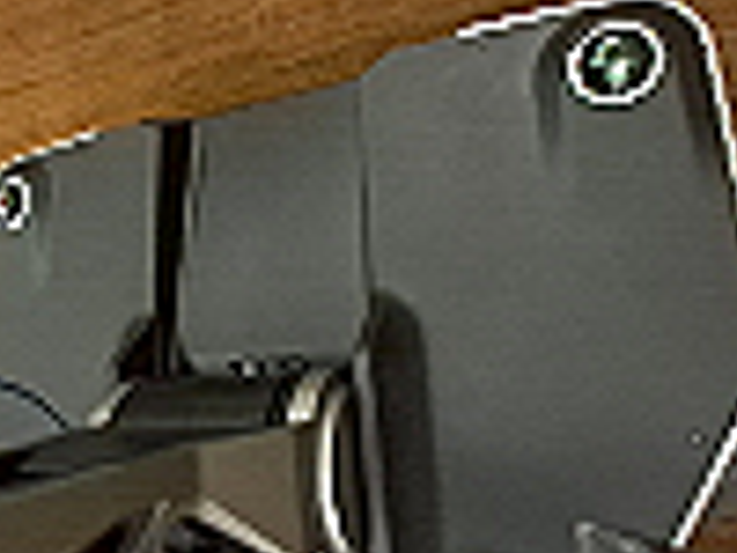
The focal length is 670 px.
Prompt: what is distance of the surface at [313, 468] to the camera
Tell me briefly.
Response: In camera coordinates, the surface at [313, 468] has a depth of 38.4 centimeters.

Prompt: For this image, is the surface at [490, 121] less than 70 centimeters away from the camera?
Response: yep

Prompt: Could you estimate how far the surface at [431, 92] is from the camera? Tell me briefly.
Response: The camera sees the surface at [431, 92] at a depth of 49.7 centimeters.

